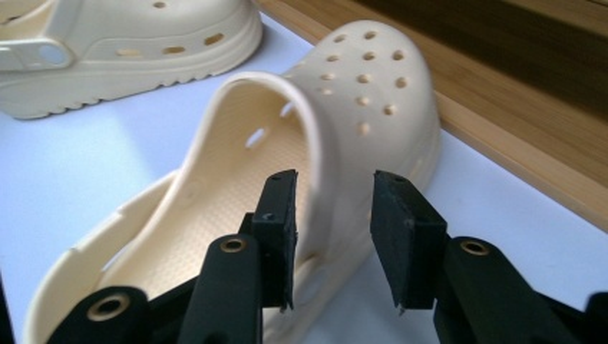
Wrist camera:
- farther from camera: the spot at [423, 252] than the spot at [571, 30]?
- No
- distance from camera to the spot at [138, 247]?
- 183 mm
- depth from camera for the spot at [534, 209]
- 186 mm
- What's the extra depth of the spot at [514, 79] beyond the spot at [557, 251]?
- 69 mm
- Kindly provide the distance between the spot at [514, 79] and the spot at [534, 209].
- 113 mm
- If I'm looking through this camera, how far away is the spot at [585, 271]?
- 164 mm
